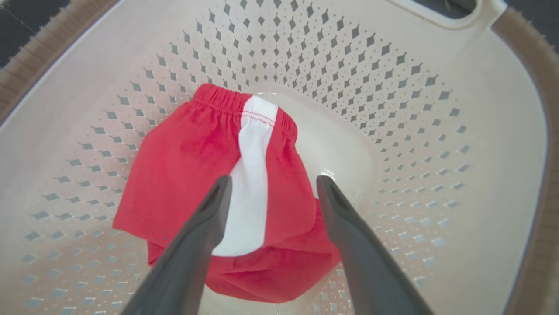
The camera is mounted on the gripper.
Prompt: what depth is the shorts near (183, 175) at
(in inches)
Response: Close to 6 in.

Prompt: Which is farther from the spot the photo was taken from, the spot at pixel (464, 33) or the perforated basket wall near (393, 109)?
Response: It's the perforated basket wall near (393, 109).

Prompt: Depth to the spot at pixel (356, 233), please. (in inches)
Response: I'd estimate 3 in.

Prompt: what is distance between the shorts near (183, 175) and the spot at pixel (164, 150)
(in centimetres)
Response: About 2 cm apart.

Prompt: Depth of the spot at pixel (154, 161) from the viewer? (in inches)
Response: About 6 in from the camera.

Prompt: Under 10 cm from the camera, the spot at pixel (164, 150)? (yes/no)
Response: No

